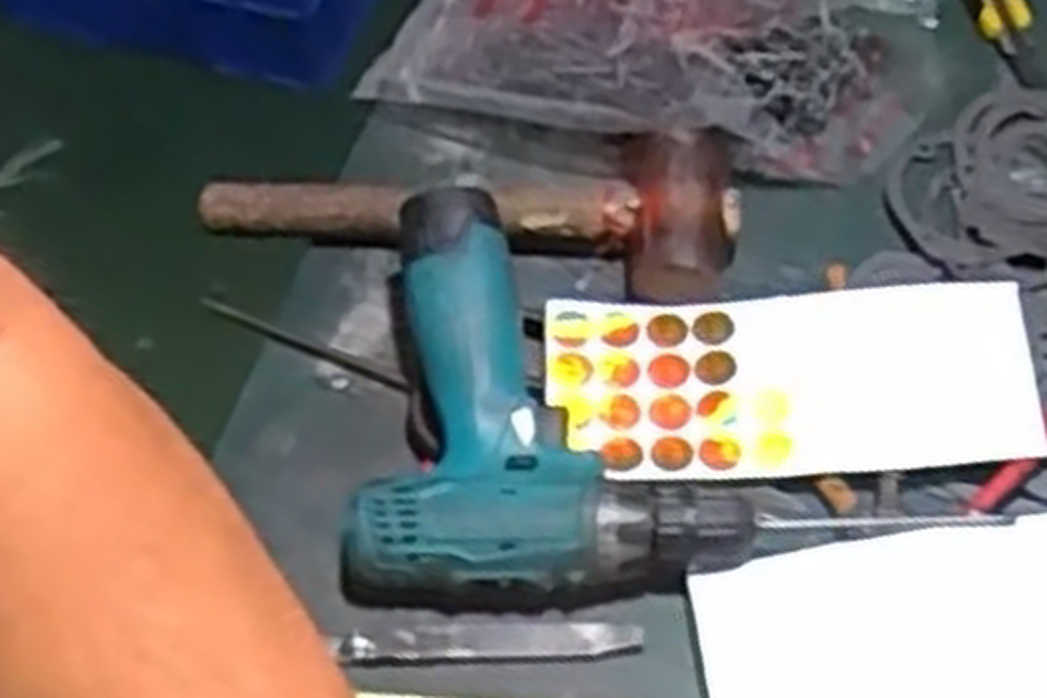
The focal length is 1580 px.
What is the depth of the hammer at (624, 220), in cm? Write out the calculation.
Edges: (199, 216), (738, 216)
Physical size parallel to the image plane ≈ 28.6 cm
Apparent size = 738 − 199 = 539 px
Depth = focal length × physical size / apparent size = 1580 × 28.6 / 539 = 83.8 cm
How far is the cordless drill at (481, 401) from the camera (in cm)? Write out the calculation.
Edges: (471, 188), (471, 609)
Physical size parallel to the image plane ≈ 20.2 cm
Apparent size = 609 − 188 = 421 px
Depth = focal length × physical size / apparent size = 1580 × 20.2 / 421 = 75.8 cm
